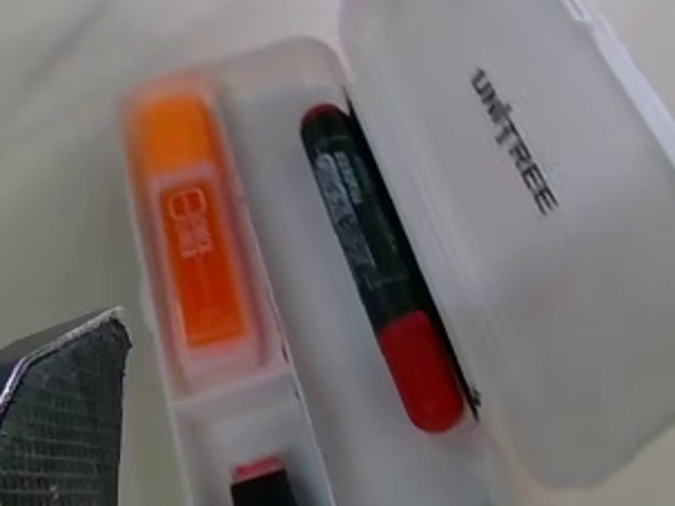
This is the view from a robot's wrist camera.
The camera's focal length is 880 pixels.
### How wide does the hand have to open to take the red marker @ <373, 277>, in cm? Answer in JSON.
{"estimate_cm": 1.9}

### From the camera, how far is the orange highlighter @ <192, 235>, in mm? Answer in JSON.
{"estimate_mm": 282}

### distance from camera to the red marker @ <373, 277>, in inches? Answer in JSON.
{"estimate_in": 10.6}

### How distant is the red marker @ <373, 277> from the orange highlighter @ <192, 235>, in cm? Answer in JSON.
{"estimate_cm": 6.0}

